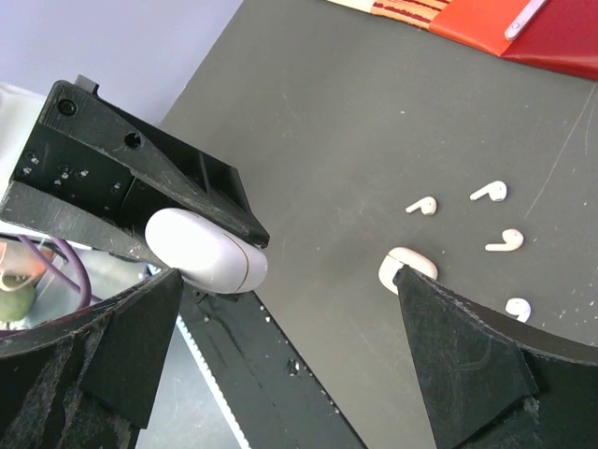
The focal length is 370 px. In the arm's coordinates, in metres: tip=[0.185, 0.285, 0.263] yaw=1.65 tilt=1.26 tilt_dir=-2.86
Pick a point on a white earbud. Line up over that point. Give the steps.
White earbud: at (497, 191)
Where the gripper would land: (429, 321)
Gap right in the picture ≈ 0.078 m
Gap up in the picture ≈ 0.113 m
Picture right, in the arm's axes = (cos(yaw), sin(yaw)) = (cos(1.65), sin(1.65)) = (-0.079, 0.997)
Picture up, in the arm's axes = (-sin(yaw), cos(yaw)) = (-0.997, -0.079)
Move = gap right × picture right + gap up × picture up = 0.078 × (-0.079, 0.997) + 0.113 × (-0.997, -0.079) = (-0.119, 0.069) m
New position = tip + move = (0.185, 0.285) + (-0.119, 0.069) = (0.066, 0.354) m
Length of the move = √((-0.119)² + 0.069²) = 0.138 m
Already lined up (within 0.02 m)? 0.138 ≥ 0.02, so no
